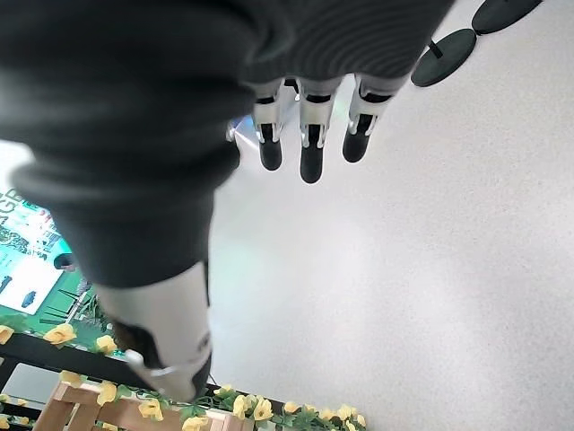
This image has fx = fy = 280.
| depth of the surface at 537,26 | 96.6 cm |
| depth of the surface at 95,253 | 6.1 cm |
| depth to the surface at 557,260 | 63.9 cm |
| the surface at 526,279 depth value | 66.8 cm |
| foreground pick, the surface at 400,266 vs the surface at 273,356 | The surface at 400,266 |
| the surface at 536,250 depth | 67.9 cm |
